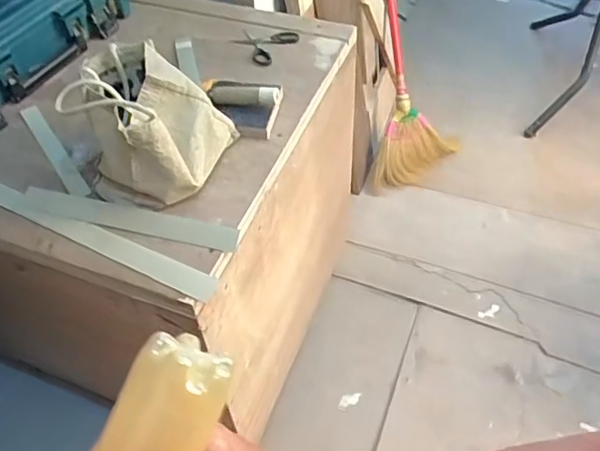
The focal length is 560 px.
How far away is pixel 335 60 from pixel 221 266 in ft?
1.62

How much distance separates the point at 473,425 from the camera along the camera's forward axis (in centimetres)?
137.9

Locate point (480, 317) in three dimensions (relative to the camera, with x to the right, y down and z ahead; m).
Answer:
(0.518, 0.265, 1.616)

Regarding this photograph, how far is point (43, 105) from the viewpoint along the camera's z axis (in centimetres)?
97.6

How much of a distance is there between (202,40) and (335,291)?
0.82 m

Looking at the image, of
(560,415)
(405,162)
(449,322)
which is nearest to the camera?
(560,415)

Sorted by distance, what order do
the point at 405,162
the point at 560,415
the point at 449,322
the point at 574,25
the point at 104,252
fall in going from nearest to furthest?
the point at 104,252, the point at 560,415, the point at 449,322, the point at 405,162, the point at 574,25

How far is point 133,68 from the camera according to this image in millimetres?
840

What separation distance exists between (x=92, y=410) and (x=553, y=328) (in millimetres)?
1349

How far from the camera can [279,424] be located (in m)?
1.39

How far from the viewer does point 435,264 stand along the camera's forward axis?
1.72 meters

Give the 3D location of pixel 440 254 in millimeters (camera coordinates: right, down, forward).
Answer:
(435, 89, 1742)

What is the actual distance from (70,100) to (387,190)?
1336mm

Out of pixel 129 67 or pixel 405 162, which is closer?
pixel 129 67

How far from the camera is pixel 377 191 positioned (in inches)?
75.45

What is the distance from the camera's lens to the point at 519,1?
2.49 m

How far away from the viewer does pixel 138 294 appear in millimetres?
753

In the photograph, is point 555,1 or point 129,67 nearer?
point 129,67

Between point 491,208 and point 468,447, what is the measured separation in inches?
30.99

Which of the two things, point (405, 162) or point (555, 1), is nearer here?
point (405, 162)

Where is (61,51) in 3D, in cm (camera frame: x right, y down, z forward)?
(-42.7, -31.1, 100.6)

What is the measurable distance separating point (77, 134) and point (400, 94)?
44.49 inches

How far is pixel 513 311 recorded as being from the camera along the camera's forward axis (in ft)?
5.35
